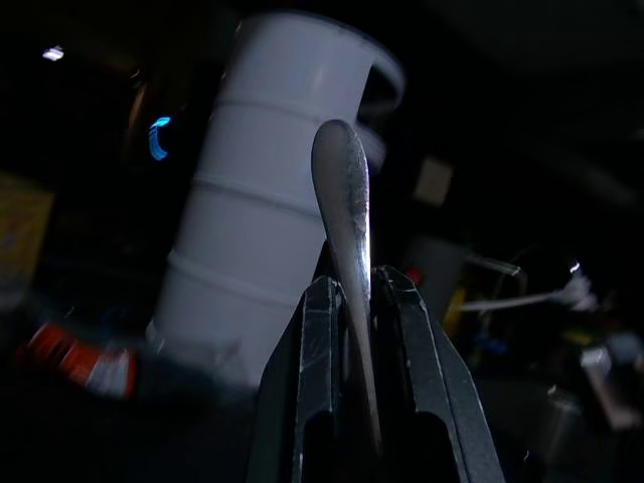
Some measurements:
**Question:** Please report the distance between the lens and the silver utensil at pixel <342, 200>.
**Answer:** Depth: 11.0 cm.

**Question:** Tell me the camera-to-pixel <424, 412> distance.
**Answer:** Depth: 6.3 cm.

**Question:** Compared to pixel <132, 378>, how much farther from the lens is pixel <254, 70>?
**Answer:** Roughly 11.2 cm farther from the camera.

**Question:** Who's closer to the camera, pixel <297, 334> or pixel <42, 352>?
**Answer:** Pixel <297, 334>, it seems.

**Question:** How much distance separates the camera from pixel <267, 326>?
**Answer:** It's about 43.5 cm away.

